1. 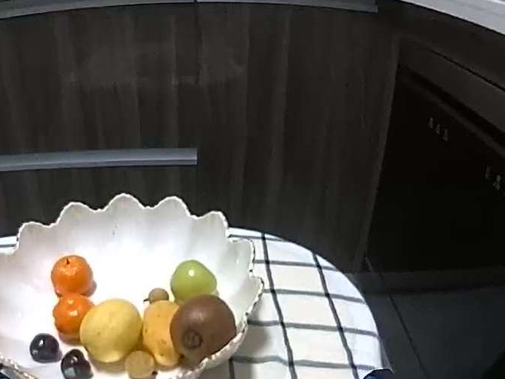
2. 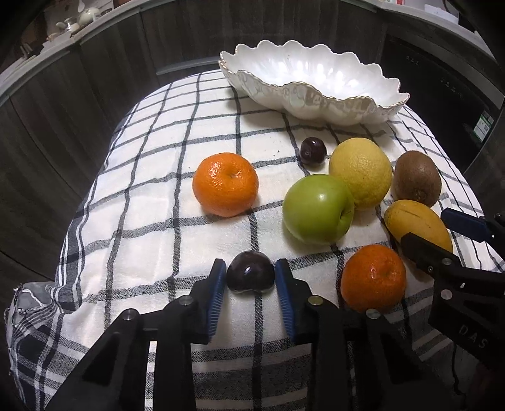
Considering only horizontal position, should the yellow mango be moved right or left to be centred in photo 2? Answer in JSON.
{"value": "left"}
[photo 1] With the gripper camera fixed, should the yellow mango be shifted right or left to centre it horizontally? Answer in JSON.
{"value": "right"}
